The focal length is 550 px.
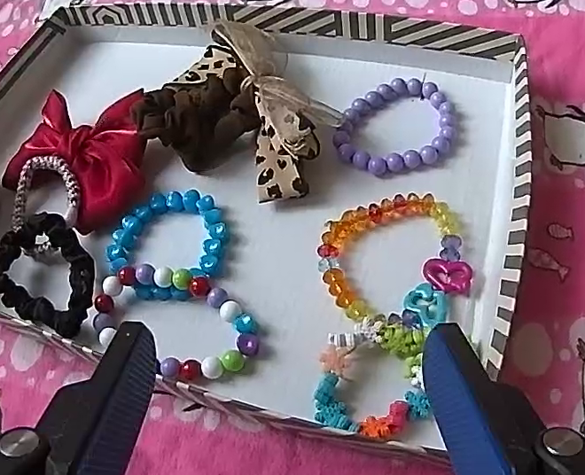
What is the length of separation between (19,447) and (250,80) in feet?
0.827

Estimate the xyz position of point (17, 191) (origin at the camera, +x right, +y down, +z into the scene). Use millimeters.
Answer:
(-169, -26, 305)

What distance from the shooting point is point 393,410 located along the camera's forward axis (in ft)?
0.669

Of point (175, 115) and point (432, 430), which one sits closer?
point (432, 430)

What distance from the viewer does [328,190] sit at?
0.901ft

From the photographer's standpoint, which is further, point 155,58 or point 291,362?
point 155,58

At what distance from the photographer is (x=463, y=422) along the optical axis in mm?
88

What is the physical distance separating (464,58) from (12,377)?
30.1 cm

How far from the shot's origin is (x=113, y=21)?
1.175ft

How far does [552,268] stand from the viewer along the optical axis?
0.769 ft

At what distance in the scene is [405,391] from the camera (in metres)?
0.214

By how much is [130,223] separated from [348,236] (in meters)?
0.110

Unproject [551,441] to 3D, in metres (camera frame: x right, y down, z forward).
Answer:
(0.039, 0.031, 0.072)

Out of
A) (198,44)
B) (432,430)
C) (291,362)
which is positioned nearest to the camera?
(432,430)

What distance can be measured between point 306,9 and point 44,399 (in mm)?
258

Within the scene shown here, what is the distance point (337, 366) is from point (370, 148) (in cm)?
12.3

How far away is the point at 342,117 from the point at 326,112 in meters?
0.014

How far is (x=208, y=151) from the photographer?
286 mm

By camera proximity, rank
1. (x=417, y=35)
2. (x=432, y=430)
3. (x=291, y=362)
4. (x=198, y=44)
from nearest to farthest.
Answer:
(x=432, y=430) < (x=291, y=362) < (x=417, y=35) < (x=198, y=44)

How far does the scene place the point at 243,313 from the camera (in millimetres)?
244

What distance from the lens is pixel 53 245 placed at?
0.261 metres

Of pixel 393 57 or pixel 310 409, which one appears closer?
pixel 310 409

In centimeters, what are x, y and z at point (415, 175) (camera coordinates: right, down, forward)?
(6.3, -3.1, 27.3)
